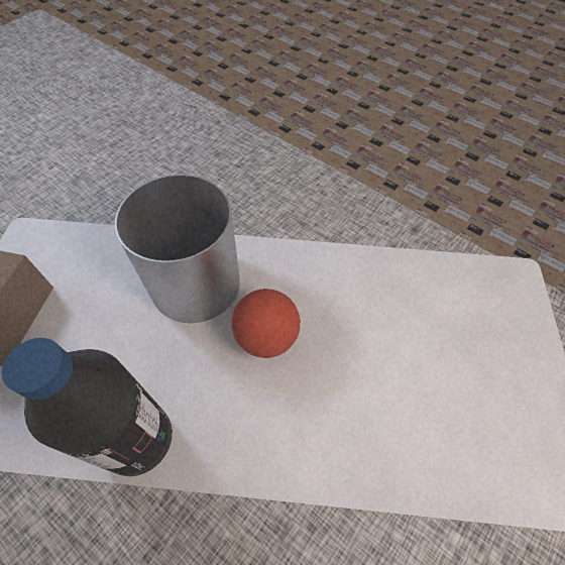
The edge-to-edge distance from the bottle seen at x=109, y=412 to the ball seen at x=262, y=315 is 0.088 m.
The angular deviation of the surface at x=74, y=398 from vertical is 27 deg.
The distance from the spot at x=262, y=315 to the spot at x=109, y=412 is 0.154 m.
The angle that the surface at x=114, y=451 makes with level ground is 90 deg.
